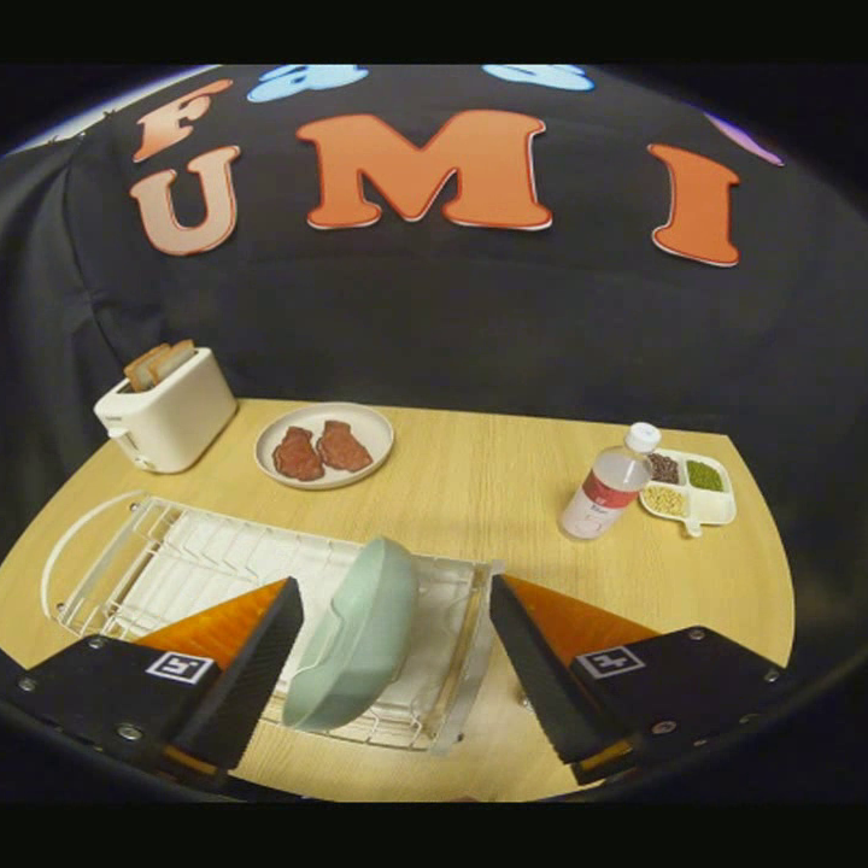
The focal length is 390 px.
### Starting from the middle of the photo, should the arm slide left or right to avoid the dish rack at [187, 556]?
A) left B) right
B)

### If the image were rotated 180 degrees, which side would the white toaster be on, right or left?
A) right B) left
A)

